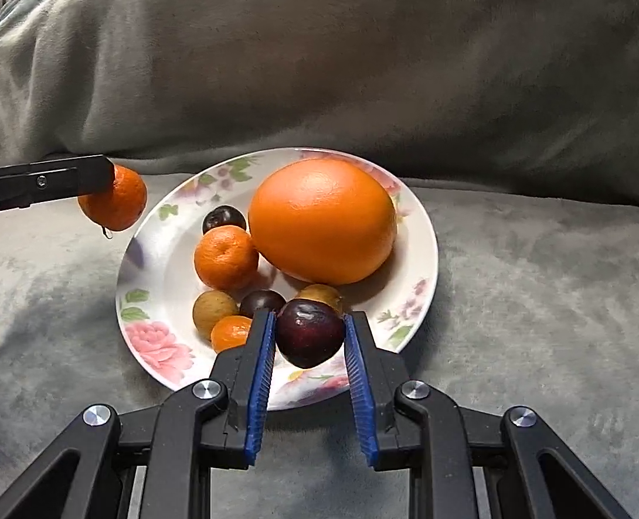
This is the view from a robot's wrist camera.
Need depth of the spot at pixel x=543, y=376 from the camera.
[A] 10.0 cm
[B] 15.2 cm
[B] 15.2 cm

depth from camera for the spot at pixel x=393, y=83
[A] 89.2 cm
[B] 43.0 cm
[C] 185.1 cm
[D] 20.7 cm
[D] 20.7 cm

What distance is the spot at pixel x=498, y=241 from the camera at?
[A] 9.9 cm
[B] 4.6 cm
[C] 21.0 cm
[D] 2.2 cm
[C] 21.0 cm

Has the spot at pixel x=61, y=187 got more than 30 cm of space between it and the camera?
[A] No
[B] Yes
[A] No

